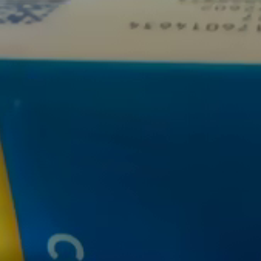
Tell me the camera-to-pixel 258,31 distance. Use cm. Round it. 5
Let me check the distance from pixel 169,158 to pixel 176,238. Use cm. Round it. 1
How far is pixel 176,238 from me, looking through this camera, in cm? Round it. 6
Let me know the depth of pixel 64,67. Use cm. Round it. 5
